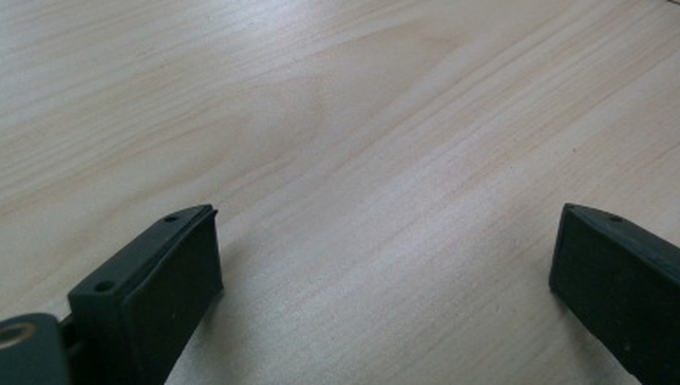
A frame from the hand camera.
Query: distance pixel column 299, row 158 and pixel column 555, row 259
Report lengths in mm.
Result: 77
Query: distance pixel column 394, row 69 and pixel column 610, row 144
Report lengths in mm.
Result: 77
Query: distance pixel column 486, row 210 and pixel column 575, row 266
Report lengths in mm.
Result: 34
